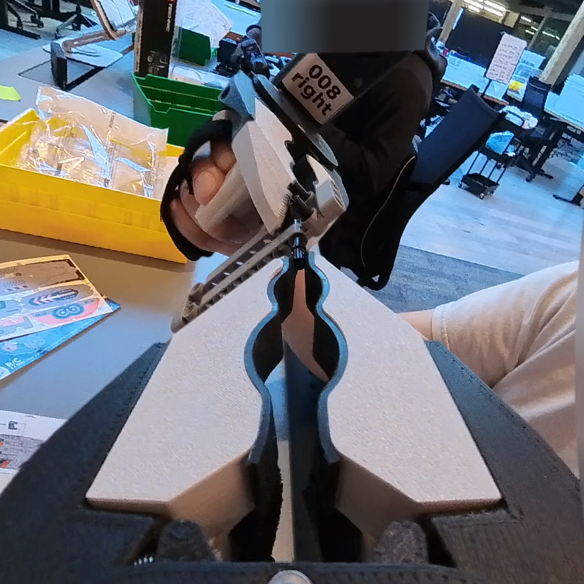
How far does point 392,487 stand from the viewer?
65 millimetres

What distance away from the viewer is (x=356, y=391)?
0.082 metres

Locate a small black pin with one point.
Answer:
(296, 250)

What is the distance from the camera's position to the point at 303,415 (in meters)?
0.478

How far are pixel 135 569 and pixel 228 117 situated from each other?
214mm

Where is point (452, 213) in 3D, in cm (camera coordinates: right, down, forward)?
(132.8, -64.1, 349.8)

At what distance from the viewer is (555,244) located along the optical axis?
11.998 feet

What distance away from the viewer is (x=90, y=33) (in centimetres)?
124.0

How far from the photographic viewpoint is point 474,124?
48.78 inches

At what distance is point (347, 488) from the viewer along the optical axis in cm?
6.9

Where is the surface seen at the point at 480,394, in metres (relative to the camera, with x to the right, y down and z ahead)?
(0.036, 0.020, 0.081)

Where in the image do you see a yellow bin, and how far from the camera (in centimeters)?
[68,209], 58.5 centimeters

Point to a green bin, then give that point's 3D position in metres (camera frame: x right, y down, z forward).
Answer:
[178,112], at (-0.215, -0.345, 0.840)

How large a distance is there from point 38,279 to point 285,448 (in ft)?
1.214

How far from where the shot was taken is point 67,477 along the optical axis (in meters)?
0.069

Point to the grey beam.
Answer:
(234,278)

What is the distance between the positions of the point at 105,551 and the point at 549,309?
1.385 ft
